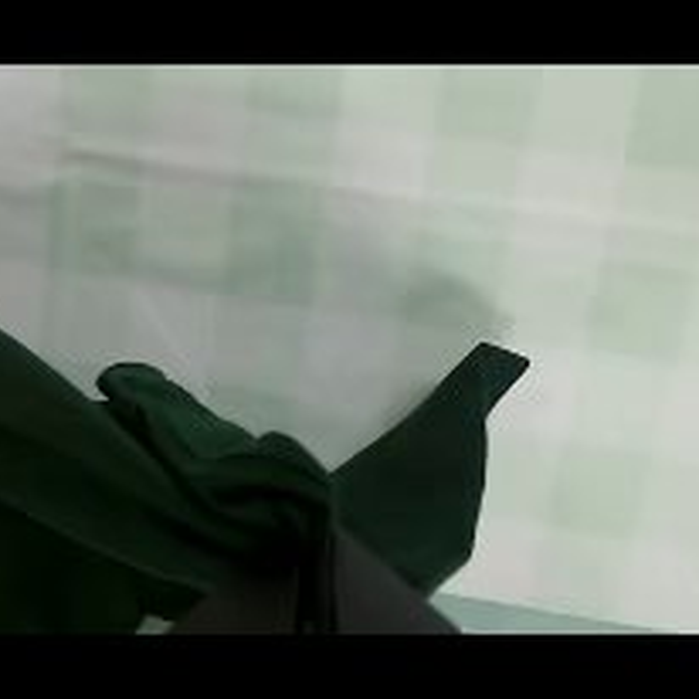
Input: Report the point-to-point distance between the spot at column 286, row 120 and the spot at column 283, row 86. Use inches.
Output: About 0.5 in
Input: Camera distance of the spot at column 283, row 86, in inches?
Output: About 13.4 in
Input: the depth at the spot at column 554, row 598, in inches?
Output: About 14.5 in
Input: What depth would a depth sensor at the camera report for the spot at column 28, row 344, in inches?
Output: About 13.8 in
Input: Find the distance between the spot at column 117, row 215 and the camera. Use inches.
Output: About 13.6 in
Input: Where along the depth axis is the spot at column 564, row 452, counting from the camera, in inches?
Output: About 14.2 in
